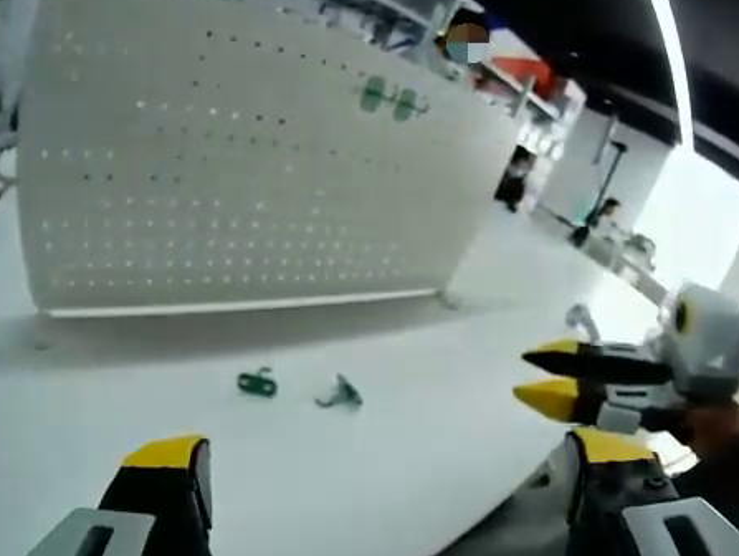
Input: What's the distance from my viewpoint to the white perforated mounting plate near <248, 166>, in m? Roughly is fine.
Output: about 0.36 m
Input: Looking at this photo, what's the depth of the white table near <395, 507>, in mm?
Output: about 289 mm
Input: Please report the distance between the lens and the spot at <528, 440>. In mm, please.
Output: about 414 mm
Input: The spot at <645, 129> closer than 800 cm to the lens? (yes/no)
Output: yes
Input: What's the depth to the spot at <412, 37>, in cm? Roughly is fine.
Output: about 266 cm
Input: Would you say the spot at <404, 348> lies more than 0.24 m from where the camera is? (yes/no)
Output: yes
